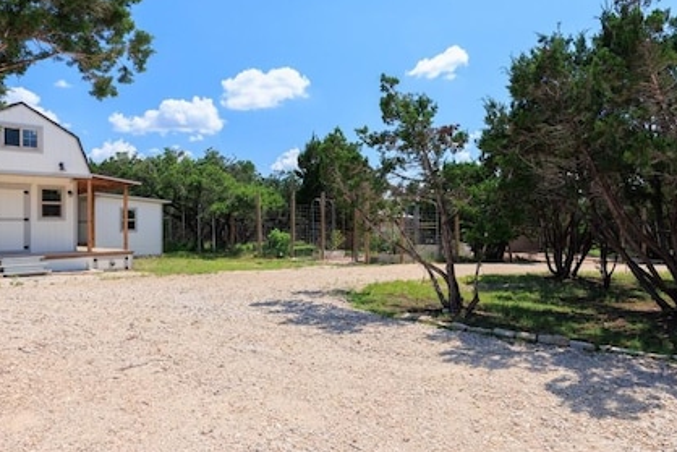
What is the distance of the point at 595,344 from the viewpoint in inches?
259

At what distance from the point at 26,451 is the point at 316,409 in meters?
2.01

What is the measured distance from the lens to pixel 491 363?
570 cm

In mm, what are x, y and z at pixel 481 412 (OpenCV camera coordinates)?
(1158, 1503, 4191)

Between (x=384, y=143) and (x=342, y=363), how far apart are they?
4.66 m

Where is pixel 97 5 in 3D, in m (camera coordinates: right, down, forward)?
(-2.22, -2.03, 4.98)

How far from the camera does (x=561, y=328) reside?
7.65 metres

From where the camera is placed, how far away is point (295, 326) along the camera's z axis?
7569 mm

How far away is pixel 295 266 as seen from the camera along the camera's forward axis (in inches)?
690

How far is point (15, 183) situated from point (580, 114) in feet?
49.8

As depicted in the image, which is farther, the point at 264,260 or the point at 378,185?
the point at 264,260

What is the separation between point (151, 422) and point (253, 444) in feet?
2.99

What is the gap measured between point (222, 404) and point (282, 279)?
9302mm

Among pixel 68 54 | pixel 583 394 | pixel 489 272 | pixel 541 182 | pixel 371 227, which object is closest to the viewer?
pixel 583 394

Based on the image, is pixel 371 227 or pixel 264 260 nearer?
pixel 371 227

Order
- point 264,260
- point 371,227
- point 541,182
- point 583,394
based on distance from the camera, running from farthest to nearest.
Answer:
1. point 264,260
2. point 371,227
3. point 541,182
4. point 583,394

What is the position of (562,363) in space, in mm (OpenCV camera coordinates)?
(2493, 1530, 5755)

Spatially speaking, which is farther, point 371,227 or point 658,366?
point 371,227

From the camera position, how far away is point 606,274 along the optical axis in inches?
495

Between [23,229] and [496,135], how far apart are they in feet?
45.6

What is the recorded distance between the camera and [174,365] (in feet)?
17.9

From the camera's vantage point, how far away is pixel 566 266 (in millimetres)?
14549

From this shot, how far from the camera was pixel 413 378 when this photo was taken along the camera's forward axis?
513cm
